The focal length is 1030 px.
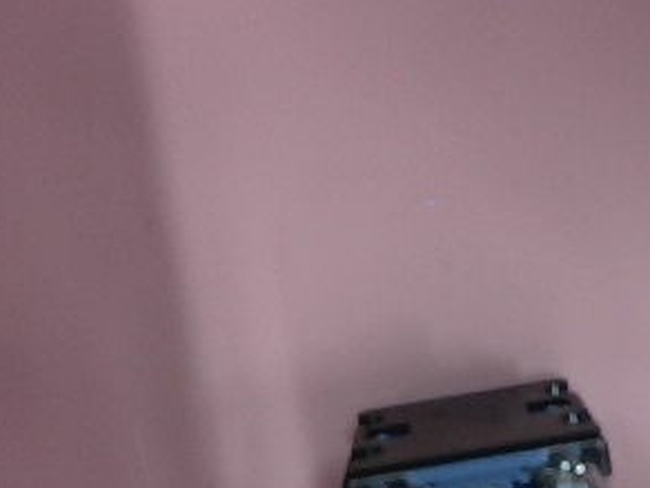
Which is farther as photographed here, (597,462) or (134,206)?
(134,206)

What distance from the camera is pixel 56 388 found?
0.501 feet

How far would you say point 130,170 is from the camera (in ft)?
0.48

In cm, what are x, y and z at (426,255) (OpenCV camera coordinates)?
(1.4, 0.2, 14.7)

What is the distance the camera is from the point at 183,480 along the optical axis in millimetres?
154

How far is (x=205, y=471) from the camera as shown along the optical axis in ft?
0.51

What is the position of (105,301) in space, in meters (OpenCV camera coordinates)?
(-0.031, 0.008, 0.151)

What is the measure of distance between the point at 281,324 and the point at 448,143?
1.37 inches

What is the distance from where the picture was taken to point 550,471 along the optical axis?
0.415 feet

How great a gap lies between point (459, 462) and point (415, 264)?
3.2 cm

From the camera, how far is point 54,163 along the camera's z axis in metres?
0.15

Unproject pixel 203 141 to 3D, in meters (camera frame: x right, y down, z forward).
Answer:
(-0.016, -0.014, 0.146)

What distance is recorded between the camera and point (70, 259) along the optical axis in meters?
0.15

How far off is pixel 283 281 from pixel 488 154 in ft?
0.11

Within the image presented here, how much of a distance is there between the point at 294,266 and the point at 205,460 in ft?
0.10

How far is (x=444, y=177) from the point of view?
14.5 centimetres

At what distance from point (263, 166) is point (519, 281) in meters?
0.04

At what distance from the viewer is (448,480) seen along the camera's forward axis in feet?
0.42

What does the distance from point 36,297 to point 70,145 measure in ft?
0.07

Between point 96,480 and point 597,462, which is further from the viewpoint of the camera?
point 96,480
